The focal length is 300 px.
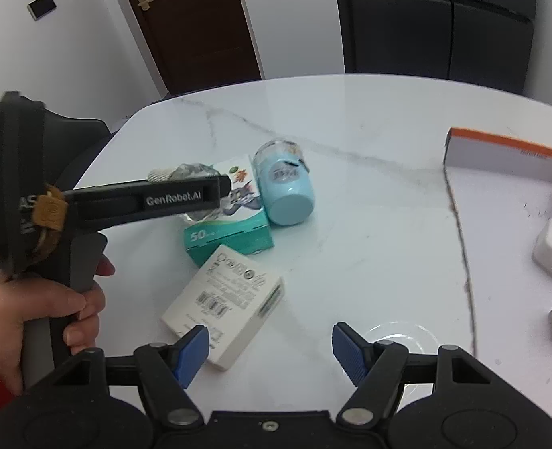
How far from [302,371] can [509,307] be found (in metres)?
0.171

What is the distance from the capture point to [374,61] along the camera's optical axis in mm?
1061

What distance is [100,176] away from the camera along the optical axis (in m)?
0.397

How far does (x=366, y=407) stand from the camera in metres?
0.056

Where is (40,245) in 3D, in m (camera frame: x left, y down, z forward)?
(0.117, 0.007, 0.115)

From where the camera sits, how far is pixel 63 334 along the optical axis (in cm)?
14.5

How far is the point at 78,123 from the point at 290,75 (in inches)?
36.69

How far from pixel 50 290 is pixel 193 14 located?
221.9 centimetres

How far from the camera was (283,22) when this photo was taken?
0.975 m

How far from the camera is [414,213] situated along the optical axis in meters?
0.250

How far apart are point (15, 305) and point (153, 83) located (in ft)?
7.902

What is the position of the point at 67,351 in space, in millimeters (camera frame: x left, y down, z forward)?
(134, 77, 145)

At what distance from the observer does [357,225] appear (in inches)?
9.94

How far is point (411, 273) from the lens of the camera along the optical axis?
21.5cm

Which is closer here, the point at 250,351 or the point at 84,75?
the point at 250,351

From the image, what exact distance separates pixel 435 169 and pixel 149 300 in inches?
12.17

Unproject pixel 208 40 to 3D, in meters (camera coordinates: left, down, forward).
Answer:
(0.471, -1.349, 1.847)

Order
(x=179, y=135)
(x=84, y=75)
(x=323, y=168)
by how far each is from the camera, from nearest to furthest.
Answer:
1. (x=323, y=168)
2. (x=179, y=135)
3. (x=84, y=75)

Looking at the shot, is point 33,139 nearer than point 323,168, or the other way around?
point 33,139

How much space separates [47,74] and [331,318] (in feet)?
6.065

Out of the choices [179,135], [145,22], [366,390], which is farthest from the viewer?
[145,22]

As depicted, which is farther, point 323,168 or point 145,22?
point 145,22

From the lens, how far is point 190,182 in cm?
16.2
